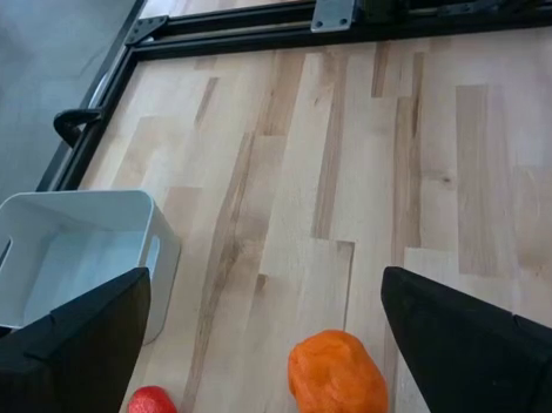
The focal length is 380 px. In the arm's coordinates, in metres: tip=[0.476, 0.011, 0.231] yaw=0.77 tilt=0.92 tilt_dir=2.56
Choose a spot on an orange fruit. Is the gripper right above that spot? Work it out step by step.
Orange fruit: at (336, 376)
Spot straight below the gripper: (325, 373)
Error right in the image ≈ 0.007 m
Error up in the image ≈ -0.003 m
Image right, in the arm's axes = (cos(yaw), sin(yaw)) = (cos(0.77), sin(0.77)) = (0.718, 0.696)
Image up, in the arm's axes = (-sin(yaw), cos(yaw)) = (-0.696, 0.718)
Move = error right × image right + error up × image up = 0.007 × (0.718, 0.696) + (-0.003) × (-0.696, 0.718) = (0.007, 0.003) m
New position = tip + move = (0.476, 0.011) + (0.007, 0.003) = (0.483, 0.014) m
Length of the move = √(0.007² + 0.003²) = 0.008 m
Lined up (within 0.02 m)? 0.008 < 0.02, so yes
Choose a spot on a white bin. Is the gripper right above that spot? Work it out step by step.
White bin: at (66, 264)
Spot straight below the gripper: (325, 373)
Error right in the image ≈ -0.289 m
Error up in the image ≈ 0.141 m
Image right, in the arm's axes = (cos(yaw), sin(yaw)) = (cos(0.77), sin(0.77)) = (0.718, 0.696)
Image up, in the arm's axes = (-sin(yaw), cos(yaw)) = (-0.696, 0.718)
Move = error right × image right + error up × image up = -0.289 × (0.718, 0.696) + 0.141 × (-0.696, 0.718) = (-0.306, -0.100) m
New position = tip + move = (0.476, 0.011) + (-0.306, -0.100) = (0.170, -0.089) m
Length of the move = √((-0.306)² + (-0.100)²) = 0.322 m
Lined up (within 0.02 m)? 0.322 ≥ 0.02, so no
